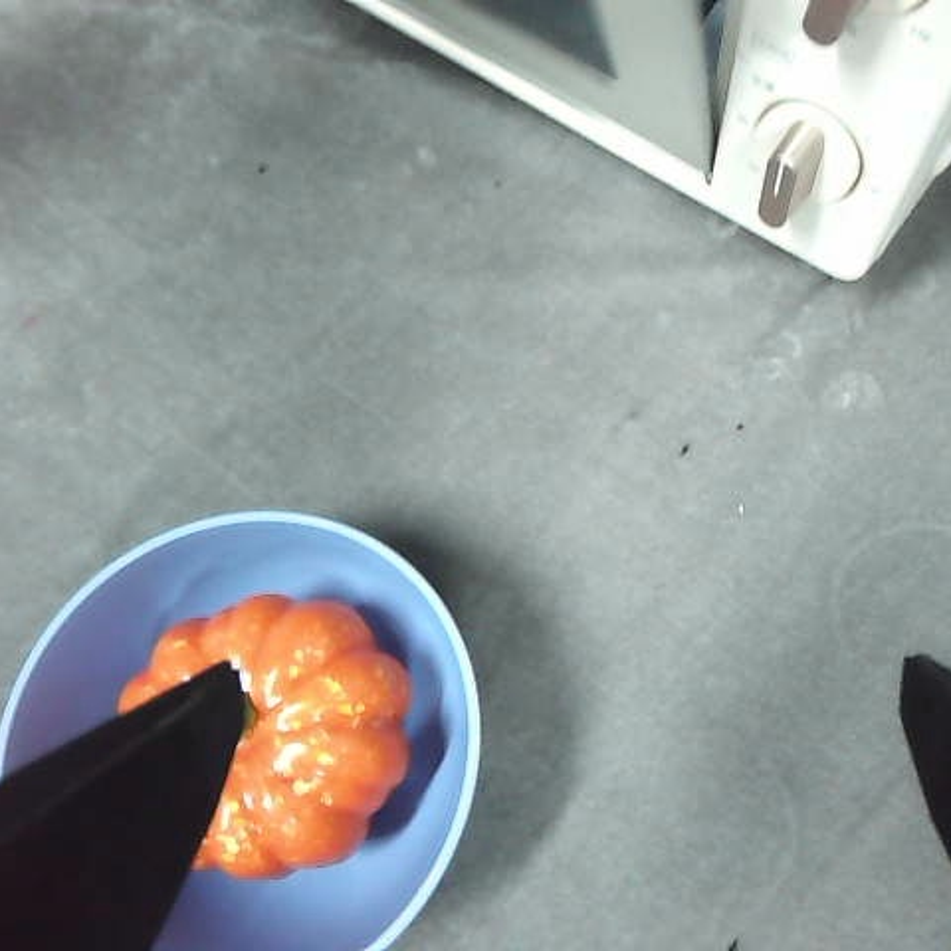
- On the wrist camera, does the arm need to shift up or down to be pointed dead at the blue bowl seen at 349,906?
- Down
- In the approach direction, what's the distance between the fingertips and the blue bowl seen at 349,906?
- 0.10 m
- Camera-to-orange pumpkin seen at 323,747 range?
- 0.25 m
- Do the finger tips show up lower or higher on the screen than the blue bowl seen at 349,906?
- Higher
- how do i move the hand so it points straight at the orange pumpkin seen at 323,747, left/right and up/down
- Left by 0.07 m and down by 0.09 m
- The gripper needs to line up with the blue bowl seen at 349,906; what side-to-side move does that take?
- Left by 0.07 m
